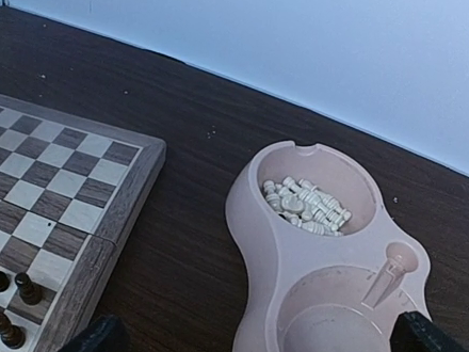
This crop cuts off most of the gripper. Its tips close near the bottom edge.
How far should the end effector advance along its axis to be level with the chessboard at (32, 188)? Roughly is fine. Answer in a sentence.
In the gripper's forward direction, the gap from the tips to the chessboard at (32, 188) measures 18cm.
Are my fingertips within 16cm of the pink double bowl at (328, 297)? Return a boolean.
False
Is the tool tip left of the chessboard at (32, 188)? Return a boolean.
False
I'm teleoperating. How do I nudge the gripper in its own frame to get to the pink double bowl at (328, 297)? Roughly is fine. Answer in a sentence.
The hand-frame displacement from the fingertips to the pink double bowl at (328, 297) is 6cm to the right, 14cm down and 14cm forward.
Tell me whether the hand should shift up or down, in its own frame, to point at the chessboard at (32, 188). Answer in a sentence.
In the tool frame, the vertical direction toward the chessboard at (32, 188) is down.
